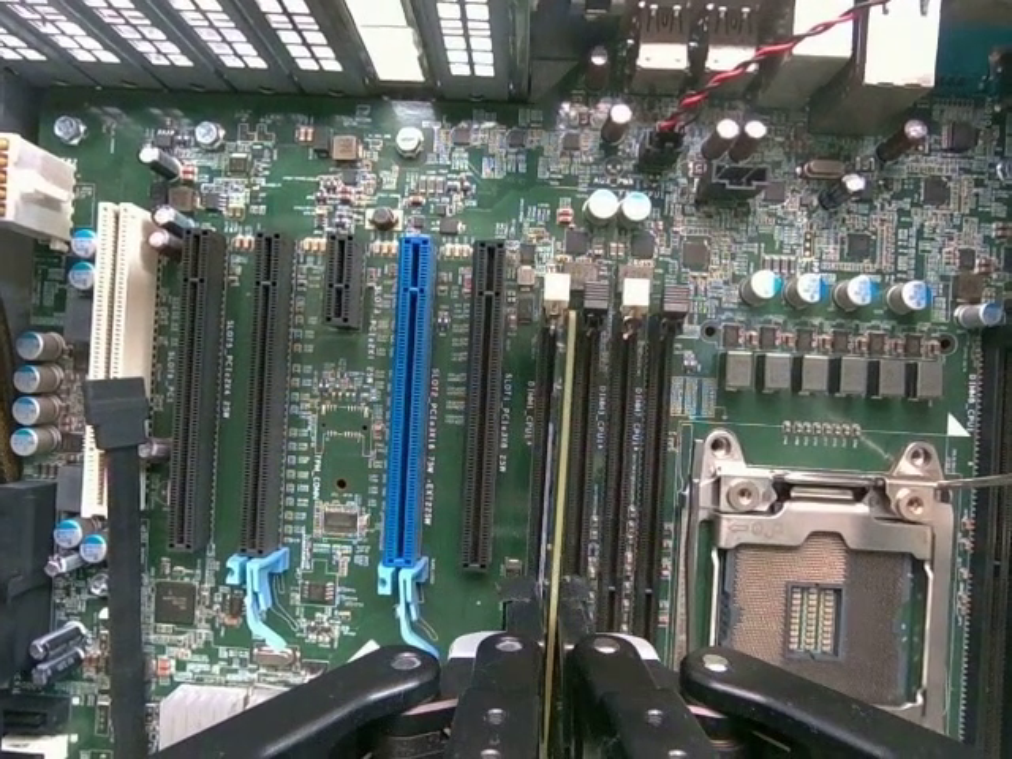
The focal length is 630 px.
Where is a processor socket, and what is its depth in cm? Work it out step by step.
Position in the image: (815, 593)
Edges: (690, 572), (950, 587)
Span in pixels = √((950 − 690)² + (587 − 572)²) = 260 px
Actual span ≈ 7.3 cm
Distance from the camera = focal length × actual span ÷ span in pixels = 630 × 7.3 ÷ 260 = 17.7 cm
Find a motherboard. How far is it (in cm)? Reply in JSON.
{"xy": [340, 459], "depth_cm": 17.9}
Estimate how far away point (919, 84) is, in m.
0.147
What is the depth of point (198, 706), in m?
0.173
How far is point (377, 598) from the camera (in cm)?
17.8
